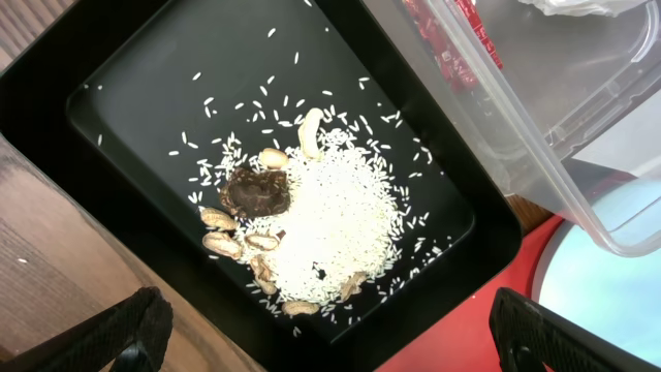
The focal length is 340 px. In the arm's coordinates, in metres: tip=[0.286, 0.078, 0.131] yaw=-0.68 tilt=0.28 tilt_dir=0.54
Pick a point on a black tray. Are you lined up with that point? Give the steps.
Black tray: pixel (193, 35)
Going straight down, the gripper lands at: (309, 197)
Error right in the picture ≈ -0.072 m
Error up in the picture ≈ 0.101 m
Picture right, in the arm's axes = (cos(yaw), sin(yaw)) = (cos(-0.68), sin(-0.68)) = (0.778, -0.629)
Picture up, in the arm's axes = (-sin(yaw), cos(yaw)) = (0.629, 0.778)
Move = error right · picture right + error up · picture up = -0.072 · (0.778, -0.629) + 0.101 · (0.629, 0.778) = (0.008, 0.124) m
Target = tip + move = (0.286, 0.078) + (0.008, 0.124) = (0.294, 0.202) m
Length of the move = √(0.008² + 0.124²) = 0.124 m
Lined up (within 0.02 m)? 0.124 ≥ 0.02, so no
